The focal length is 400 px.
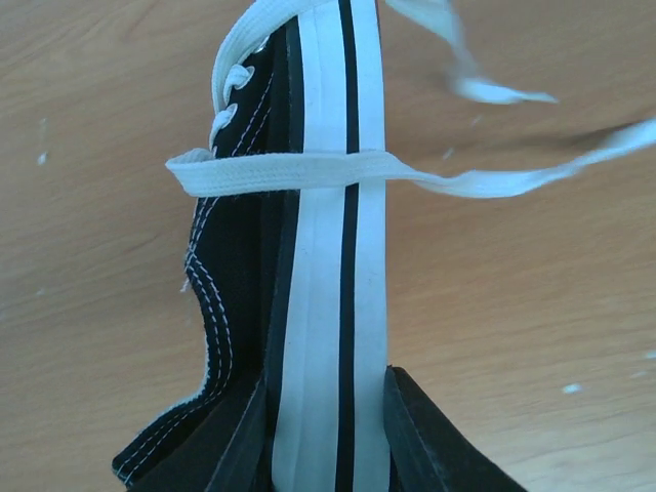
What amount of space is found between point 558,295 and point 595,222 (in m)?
0.043

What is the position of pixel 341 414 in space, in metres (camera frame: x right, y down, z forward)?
(0.003, 0.032, 0.076)

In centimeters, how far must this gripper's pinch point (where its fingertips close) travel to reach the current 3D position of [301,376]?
2.1

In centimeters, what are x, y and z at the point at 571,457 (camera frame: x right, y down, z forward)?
(12.3, 10.4, 19.6)

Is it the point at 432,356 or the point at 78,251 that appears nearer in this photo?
the point at 432,356

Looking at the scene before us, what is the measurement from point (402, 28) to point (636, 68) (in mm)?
134

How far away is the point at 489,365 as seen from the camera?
0.698 ft

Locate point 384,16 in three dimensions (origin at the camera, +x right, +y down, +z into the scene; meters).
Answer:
(0.040, -0.152, 0.261)

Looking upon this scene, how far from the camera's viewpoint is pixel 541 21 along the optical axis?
23.4cm

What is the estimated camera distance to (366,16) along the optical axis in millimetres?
105

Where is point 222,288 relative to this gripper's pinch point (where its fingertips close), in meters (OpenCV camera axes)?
(-0.026, -0.024, 0.005)

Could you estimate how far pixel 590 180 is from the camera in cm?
21.3

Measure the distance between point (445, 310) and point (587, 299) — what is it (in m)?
0.072

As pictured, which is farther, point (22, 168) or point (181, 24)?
point (22, 168)

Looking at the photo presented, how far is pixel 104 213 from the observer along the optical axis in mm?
298

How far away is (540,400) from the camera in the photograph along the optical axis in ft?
0.669

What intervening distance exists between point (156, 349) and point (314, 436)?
225 millimetres

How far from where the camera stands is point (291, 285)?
85mm

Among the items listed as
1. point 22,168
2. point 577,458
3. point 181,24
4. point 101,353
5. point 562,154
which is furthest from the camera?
point 22,168

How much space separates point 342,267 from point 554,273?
0.567 feet

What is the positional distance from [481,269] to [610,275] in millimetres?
63

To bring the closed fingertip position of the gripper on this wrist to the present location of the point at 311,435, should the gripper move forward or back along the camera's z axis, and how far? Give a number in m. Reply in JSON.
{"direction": "back", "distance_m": 0.020}

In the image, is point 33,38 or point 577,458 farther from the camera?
point 33,38

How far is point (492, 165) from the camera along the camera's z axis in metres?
0.228

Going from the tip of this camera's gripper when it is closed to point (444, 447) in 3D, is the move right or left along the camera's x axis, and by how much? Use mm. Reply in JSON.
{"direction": "right", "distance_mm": 16}

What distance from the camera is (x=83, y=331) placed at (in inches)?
11.26

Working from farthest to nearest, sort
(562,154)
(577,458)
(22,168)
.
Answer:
(22,168), (562,154), (577,458)
